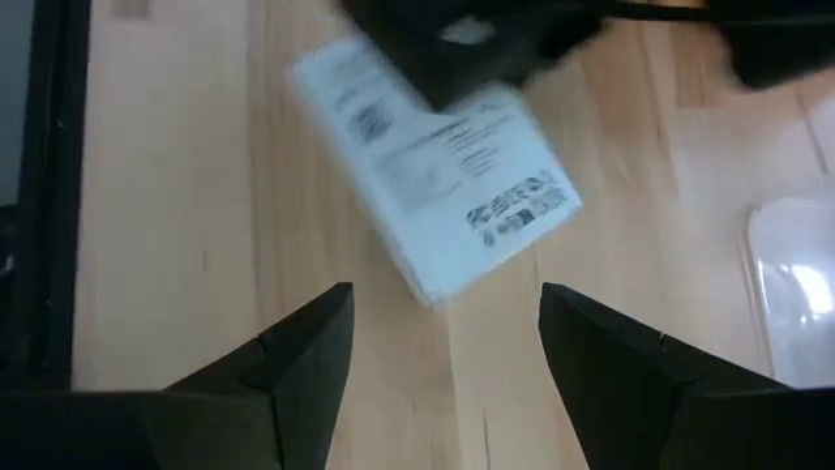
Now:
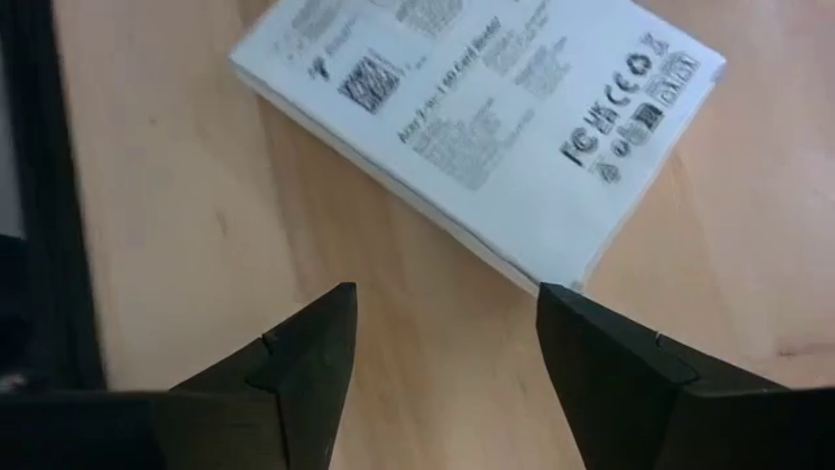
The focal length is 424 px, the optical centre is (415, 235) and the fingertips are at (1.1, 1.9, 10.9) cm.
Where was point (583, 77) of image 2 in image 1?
[499, 176]
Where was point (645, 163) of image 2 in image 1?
[512, 244]
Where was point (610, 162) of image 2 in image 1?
[492, 234]
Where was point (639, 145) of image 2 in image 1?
[513, 231]
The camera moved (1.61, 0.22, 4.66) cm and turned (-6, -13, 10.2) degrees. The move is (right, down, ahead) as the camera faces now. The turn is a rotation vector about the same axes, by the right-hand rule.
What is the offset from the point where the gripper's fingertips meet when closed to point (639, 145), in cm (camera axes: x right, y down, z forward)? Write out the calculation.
In image 1: (513, 231)
Lens distortion: small
With the camera's turn undone = (513, 231) rotated by (6, 13, -10.2) degrees = (616, 156)
Shift in x = 616 − 639 = -23 px
Pixels from centre = 616 − 415 = 201 px
Depth = (focal length × move right − pixels from centre × move ahead) / shift = (424 × 1.61 − 201 × 4.66) / (-23) = (682.64 − 936.66) / (-23) = -254.02 / (-23) = 11.0 cm
Right of the camera = (x − centre x) × depth / focal length = (639 − 415) × 11.0 / 424 = 5.8 cm
Down from the camera = (y − centre y) × depth / focal length = (145 − 235) × 11.0 / 424 = -2.3 cm
From the fingertips = (right, down, depth) − fingertips = (5.8, -2.3, 11.0) − (1.1, 1.9, 10.9) = (4.7, -4.2, 0.1) cm
Would closing now pinch that exact spot? no
